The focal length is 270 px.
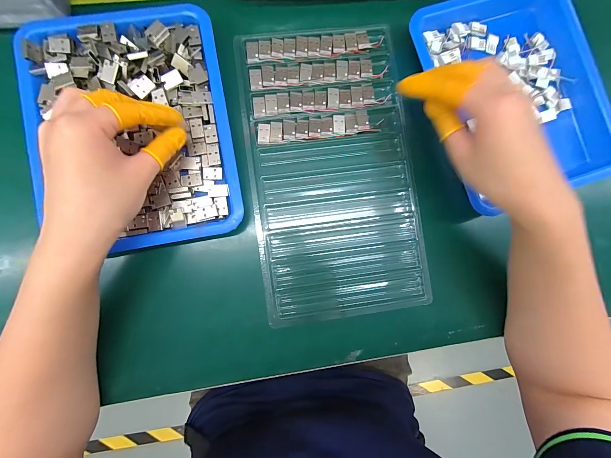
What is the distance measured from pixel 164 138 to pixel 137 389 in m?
0.231

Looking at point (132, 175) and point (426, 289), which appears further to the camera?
point (426, 289)

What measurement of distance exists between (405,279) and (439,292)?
0.044 meters

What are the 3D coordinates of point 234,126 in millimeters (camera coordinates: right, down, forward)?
(-71, -103, 282)

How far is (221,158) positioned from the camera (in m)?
0.259

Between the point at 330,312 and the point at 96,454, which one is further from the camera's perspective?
the point at 96,454

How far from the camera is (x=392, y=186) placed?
28.0cm

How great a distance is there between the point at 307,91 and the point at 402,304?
0.237 metres

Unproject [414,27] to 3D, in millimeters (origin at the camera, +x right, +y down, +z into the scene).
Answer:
(107, -197, 270)

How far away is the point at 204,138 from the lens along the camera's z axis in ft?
0.879

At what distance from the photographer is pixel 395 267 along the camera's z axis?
0.917 feet

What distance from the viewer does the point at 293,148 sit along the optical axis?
27.8cm

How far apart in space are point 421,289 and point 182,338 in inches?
9.53

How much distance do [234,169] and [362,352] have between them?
0.714 feet

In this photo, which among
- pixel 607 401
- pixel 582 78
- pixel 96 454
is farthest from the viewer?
pixel 96 454

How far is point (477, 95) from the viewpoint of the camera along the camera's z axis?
19.6cm

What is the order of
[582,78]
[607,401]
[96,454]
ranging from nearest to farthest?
[607,401]
[582,78]
[96,454]

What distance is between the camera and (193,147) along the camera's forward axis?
26.8cm

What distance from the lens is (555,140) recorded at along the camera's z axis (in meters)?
0.312

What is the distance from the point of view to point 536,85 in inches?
11.50

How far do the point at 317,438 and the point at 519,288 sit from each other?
0.246 meters

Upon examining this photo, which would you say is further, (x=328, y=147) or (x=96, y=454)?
(x=96, y=454)

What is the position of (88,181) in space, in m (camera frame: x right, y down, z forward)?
(-0.142, -0.031, 0.183)
